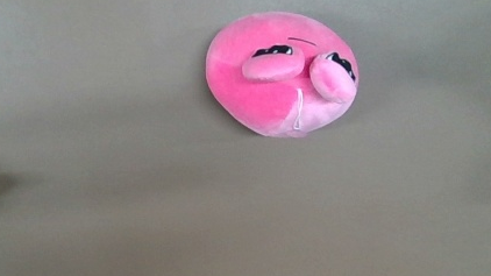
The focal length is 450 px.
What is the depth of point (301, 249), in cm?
71.1
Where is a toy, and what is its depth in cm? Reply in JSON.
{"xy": [280, 70], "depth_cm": 45.7}
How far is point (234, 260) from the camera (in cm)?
72.7
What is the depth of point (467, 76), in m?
0.614
